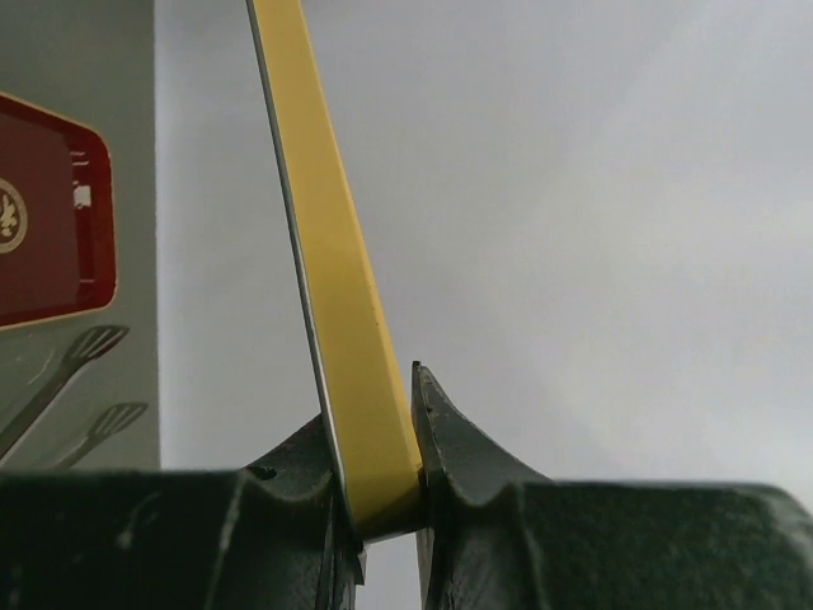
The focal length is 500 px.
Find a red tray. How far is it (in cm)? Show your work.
Pixel: (57, 234)
Endpoints: (58, 117), (58, 317)
Apparent size = 317 - 117 = 200 px
True size: about 17.0 cm
Distance = focal length * true size / apparent size = 500 * 17.0 / 200 = 42.5 cm
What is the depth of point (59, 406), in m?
0.439
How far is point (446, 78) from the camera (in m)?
0.632
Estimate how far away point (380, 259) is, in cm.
64.9
